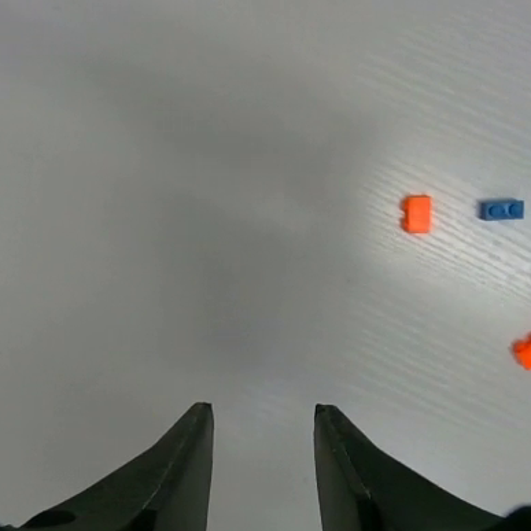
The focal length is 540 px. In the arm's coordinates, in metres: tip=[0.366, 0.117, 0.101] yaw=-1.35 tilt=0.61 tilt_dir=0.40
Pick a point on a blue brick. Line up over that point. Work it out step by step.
Blue brick: at (498, 209)
Going straight down, the gripper lands at: (294, 318)
Offset right in the picture: about 0.090 m
Offset up in the picture: about 0.053 m
Picture right, in the arm's axes = (cos(yaw), sin(yaw)) = (cos(-1.35), sin(-1.35)) = (0.219, -0.976)
Picture up, in the arm's axes = (-sin(yaw), cos(yaw)) = (0.976, 0.219)
Move = offset right * picture right + offset up * picture up = 0.090 * (0.219, -0.976) + 0.053 * (0.976, 0.219) = (0.071, -0.076) m
New position = tip + move = (0.366, 0.117) + (0.071, -0.076) = (0.437, 0.041) m
Length of the move = sqrt(0.071^2 + (-0.076)^2) = 0.104 m
Lined up before moving (within 0.02 m)? 0.104 >= 0.02, so no
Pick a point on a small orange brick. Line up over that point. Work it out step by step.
Small orange brick: at (416, 206)
Going straight down, the gripper lands at: (294, 318)
Offset right in the picture: about 0.054 m
Offset up in the picture: about 0.053 m
Picture right, in the arm's axes = (cos(yaw), sin(yaw)) = (cos(-1.35), sin(-1.35)) = (0.219, -0.976)
Picture up, in the arm's axes = (-sin(yaw), cos(yaw)) = (0.976, 0.219)
Move = offset right * picture right + offset up * picture up = 0.054 * (0.219, -0.976) + 0.053 * (0.976, 0.219) = (0.064, -0.041) m
New position = tip + move = (0.366, 0.117) + (0.064, -0.041) = (0.430, 0.076) m
Length of the move = sqrt(0.064^2 + (-0.041)^2) = 0.076 m
Lined up before moving (within 0.02 m)? 0.076 >= 0.02, so no
